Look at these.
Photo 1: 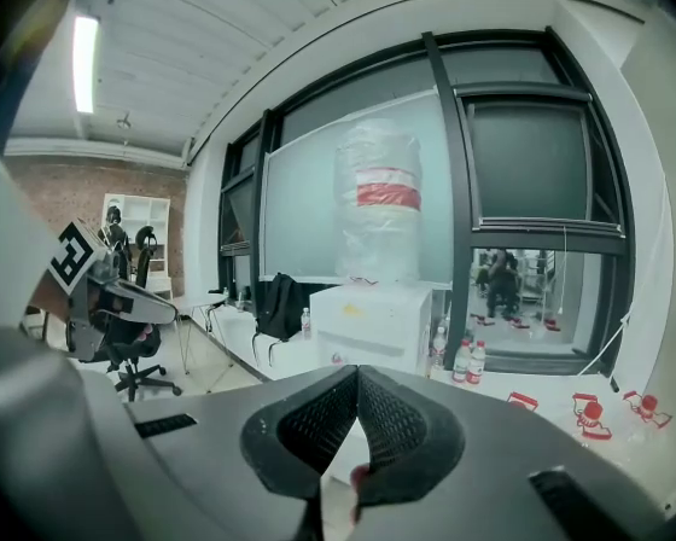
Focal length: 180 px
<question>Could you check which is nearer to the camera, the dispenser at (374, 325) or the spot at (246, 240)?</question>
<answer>The dispenser at (374, 325), it seems.</answer>
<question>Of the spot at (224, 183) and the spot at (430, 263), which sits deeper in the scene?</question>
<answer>Probably the spot at (224, 183).</answer>
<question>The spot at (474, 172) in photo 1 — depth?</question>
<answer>26 in from the camera.</answer>
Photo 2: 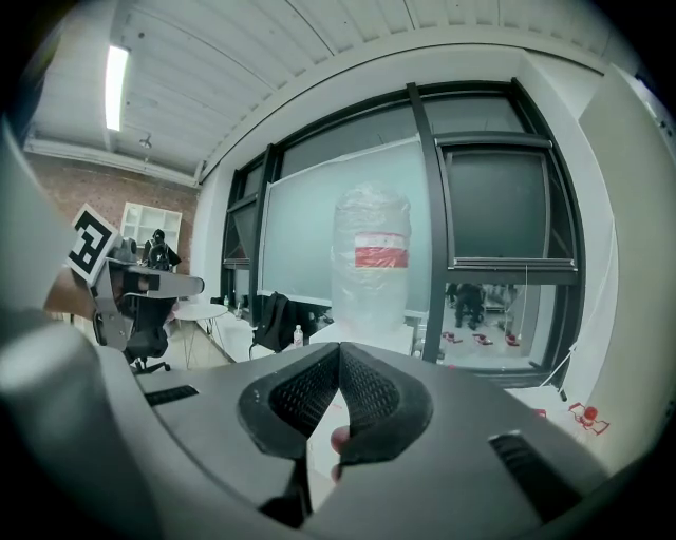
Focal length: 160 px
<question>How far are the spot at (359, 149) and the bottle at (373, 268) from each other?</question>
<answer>I get 50 in.</answer>
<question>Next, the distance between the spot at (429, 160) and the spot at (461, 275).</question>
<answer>Just about 28 in.</answer>
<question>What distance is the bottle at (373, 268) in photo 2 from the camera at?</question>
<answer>Approximately 17 in.</answer>
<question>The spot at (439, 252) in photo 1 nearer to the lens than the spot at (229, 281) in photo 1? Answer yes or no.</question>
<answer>Yes</answer>
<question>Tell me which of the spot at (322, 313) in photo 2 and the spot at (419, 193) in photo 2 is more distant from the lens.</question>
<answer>That's the spot at (322, 313) in photo 2.</answer>
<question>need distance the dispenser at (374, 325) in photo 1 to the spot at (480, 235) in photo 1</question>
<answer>Roughly 27 in in a straight line.</answer>
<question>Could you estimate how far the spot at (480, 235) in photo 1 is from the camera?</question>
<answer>Depth: 27 in.</answer>
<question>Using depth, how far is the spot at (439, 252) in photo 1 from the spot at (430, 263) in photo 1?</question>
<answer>Best guess: 3 in.</answer>
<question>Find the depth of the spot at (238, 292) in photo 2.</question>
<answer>About 79 in from the camera.</answer>
